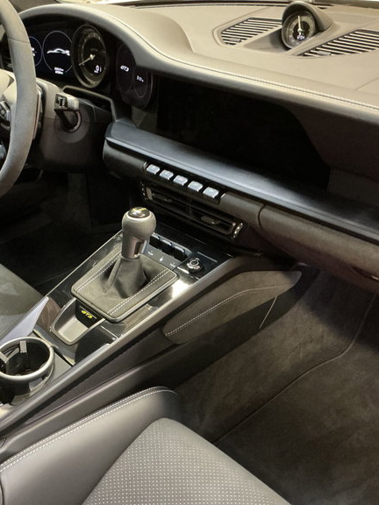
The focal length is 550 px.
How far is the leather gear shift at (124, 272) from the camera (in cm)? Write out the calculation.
Endpoints: (154, 214), (87, 307)
Real size ≈ 16.7 cm
Size in the image = √((154 - 87)² + (307 - 214)²) = 115 px
Distance = focal length × real size / size in the image = 550 × 16.7 / 115 = 79.9 cm
